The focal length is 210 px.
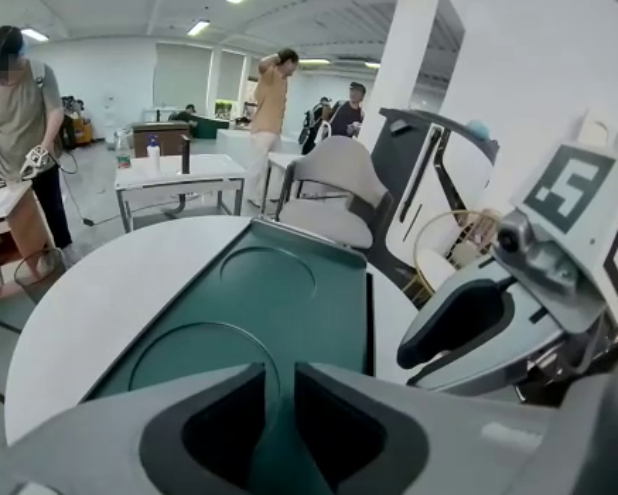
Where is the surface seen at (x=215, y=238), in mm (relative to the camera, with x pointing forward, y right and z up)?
(332, -153, 16)

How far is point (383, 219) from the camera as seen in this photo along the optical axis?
101.5 cm

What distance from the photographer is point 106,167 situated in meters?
2.679

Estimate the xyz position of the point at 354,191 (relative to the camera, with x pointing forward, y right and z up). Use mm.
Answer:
(1164, 251, 309)

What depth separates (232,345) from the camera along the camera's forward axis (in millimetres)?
120

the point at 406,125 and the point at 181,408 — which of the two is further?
the point at 406,125

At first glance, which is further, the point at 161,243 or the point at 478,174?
the point at 478,174

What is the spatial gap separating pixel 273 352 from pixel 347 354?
2.04 inches

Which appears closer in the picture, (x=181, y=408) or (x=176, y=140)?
(x=181, y=408)

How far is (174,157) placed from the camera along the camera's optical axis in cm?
117.2

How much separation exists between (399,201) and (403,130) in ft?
1.382

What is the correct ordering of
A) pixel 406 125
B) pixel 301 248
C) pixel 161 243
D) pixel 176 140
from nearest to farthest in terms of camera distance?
pixel 301 248
pixel 161 243
pixel 406 125
pixel 176 140

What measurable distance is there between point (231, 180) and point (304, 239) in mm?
1104

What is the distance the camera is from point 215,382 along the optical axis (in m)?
0.075

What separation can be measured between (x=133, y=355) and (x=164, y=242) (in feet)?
0.795

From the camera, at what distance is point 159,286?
22.1 cm

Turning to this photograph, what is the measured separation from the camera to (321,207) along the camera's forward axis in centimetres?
116.2

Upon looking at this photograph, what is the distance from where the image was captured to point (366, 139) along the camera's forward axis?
181.6 centimetres

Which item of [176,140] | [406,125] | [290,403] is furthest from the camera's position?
[176,140]

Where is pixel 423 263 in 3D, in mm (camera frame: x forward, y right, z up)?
(879, 498, -66)

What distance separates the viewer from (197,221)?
35.8cm

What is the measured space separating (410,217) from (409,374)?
115.0 centimetres

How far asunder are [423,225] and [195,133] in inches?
217.17
